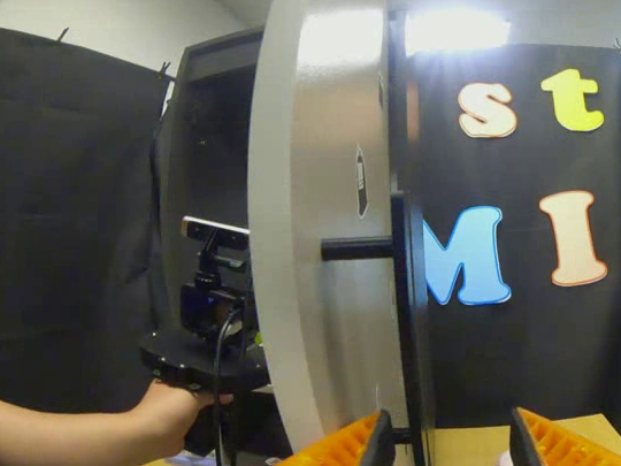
Query: From where this photo was taken, how far away is the point at <506, 39>?
Result: around 117.1cm
Query: How distant is the point at <527, 161> from the point at <276, 163>?
Result: around 106.7cm
Query: How far is the point at <572, 16> from me, looking through this camera?
Result: around 103.6cm
Query: At what distance from the camera does the point at <589, 117> appear?
Result: around 91.0cm
Query: Judging from the image, how far is the point at <305, 377> from the point at <506, 39>?
Result: around 160.8cm
